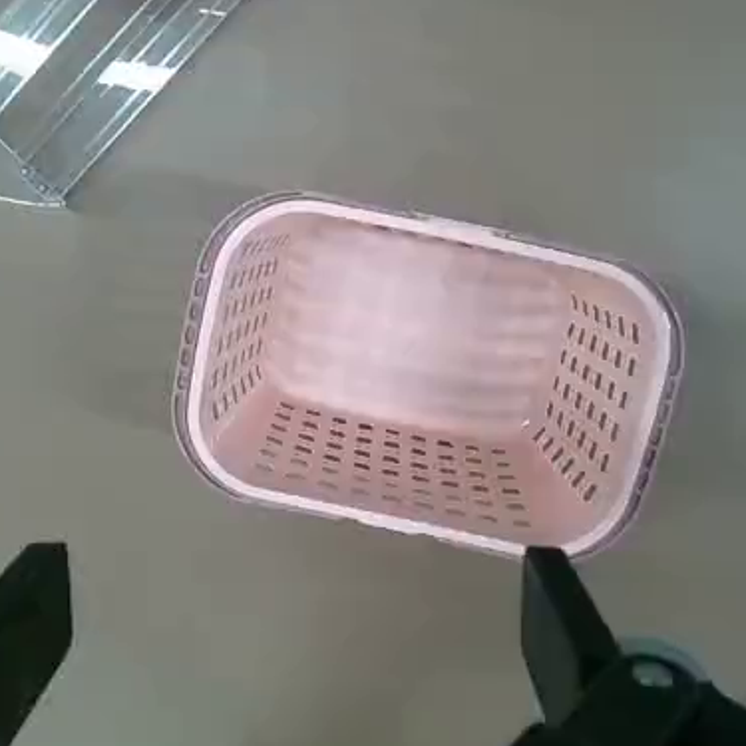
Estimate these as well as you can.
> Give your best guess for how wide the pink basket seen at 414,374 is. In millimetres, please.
Approximately 200 millimetres.
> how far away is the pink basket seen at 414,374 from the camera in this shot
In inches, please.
Close to 25.5 inches.
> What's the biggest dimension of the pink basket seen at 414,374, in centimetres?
Around 29.7 centimetres long.
